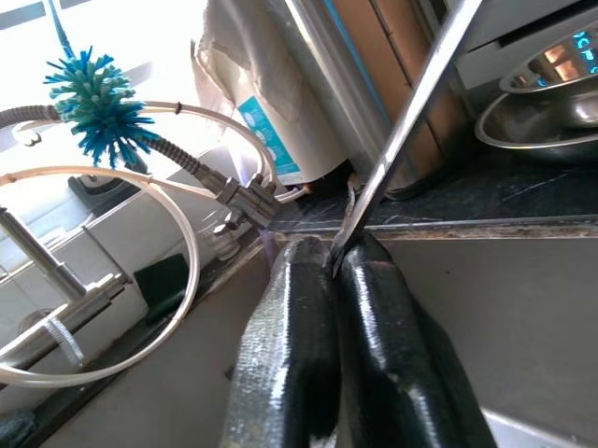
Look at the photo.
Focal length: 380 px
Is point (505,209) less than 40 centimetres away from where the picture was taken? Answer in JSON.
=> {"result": true}
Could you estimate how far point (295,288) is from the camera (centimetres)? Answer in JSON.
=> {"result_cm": 6.8}
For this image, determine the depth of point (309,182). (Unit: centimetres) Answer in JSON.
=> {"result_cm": 46.9}
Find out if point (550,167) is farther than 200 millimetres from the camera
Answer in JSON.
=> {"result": true}
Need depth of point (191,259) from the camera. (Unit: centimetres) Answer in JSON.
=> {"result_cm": 44.3}
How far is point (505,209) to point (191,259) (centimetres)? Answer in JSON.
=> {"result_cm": 33.5}
